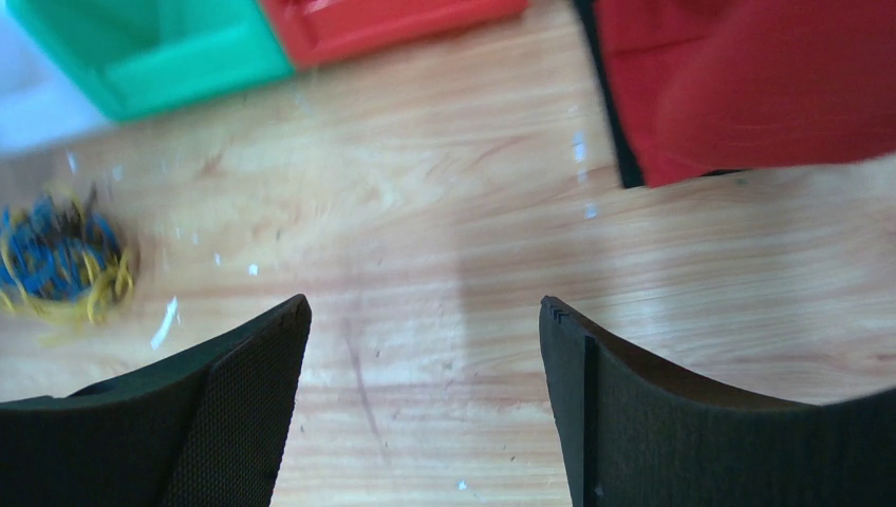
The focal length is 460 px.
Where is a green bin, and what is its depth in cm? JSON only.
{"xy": [153, 55], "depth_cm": 23.0}
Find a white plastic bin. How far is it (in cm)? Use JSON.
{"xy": [48, 113], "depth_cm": 26.0}
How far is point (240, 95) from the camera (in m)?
0.270
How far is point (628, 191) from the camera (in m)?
0.210
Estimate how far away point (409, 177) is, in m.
0.239
